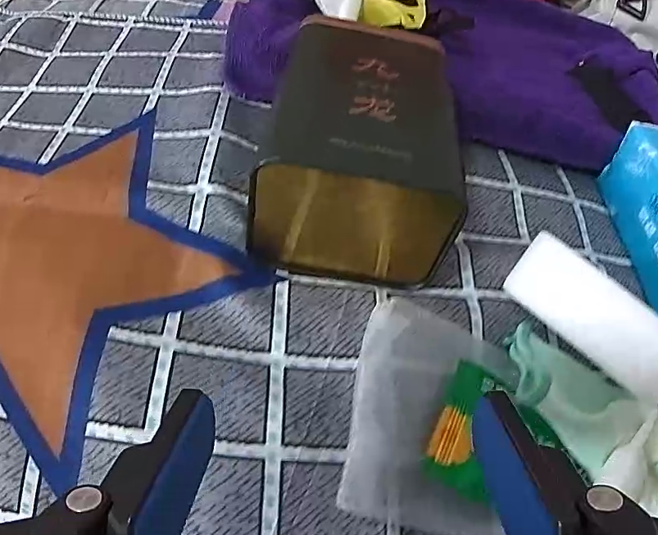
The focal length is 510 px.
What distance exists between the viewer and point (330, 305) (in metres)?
0.211

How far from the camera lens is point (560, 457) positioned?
83 mm

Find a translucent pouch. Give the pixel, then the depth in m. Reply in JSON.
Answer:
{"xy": [418, 415], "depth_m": 0.181}

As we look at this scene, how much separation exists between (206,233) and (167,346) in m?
0.056

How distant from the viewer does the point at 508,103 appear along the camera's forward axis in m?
0.274

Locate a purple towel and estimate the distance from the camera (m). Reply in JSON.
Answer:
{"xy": [516, 71], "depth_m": 0.362}

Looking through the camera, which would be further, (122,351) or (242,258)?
(242,258)

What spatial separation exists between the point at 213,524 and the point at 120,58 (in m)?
0.276

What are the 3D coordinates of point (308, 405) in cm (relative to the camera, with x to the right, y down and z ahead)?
(-0.8, 5.1, 18.3)

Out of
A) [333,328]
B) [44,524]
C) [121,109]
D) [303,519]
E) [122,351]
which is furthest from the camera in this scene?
[121,109]

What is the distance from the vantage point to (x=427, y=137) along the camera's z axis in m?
0.190

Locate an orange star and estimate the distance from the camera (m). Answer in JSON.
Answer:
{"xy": [49, 260], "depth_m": 0.195}

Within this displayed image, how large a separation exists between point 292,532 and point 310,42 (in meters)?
0.206

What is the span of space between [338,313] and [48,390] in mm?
121

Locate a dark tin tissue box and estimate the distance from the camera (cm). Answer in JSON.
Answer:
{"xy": [360, 161], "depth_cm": 17.5}

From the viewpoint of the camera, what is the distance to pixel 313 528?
0.510 feet

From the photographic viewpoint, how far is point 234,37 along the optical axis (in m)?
0.256

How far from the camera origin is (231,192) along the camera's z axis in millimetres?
232

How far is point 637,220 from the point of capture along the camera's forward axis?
0.846 feet

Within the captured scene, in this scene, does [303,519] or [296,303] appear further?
[296,303]

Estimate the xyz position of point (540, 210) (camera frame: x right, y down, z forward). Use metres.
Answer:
(0.122, -0.033, 0.273)
